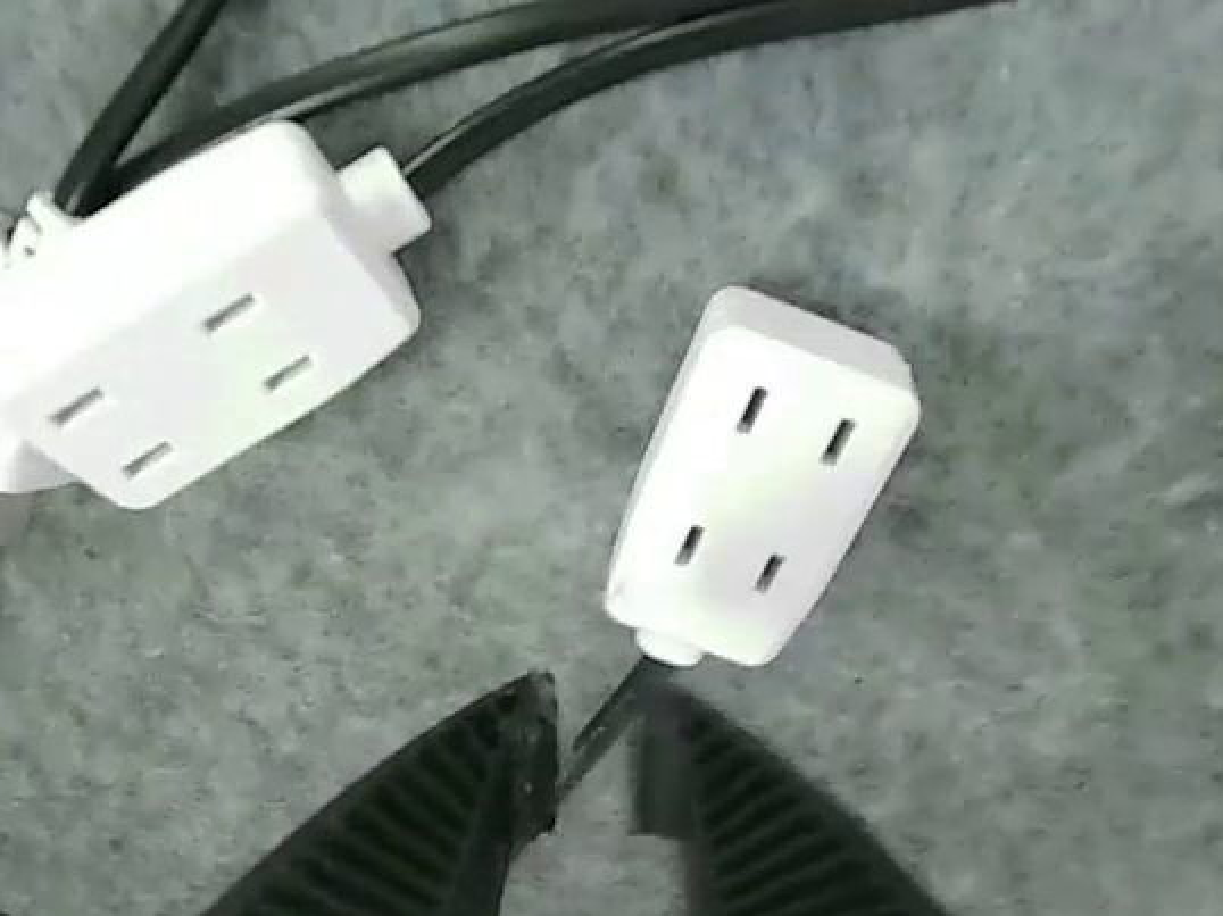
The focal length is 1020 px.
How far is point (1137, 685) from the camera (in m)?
0.177
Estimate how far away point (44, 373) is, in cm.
12.6
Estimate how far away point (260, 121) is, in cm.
13.7
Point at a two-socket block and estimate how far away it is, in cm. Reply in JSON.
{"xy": [767, 478], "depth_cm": 13.9}
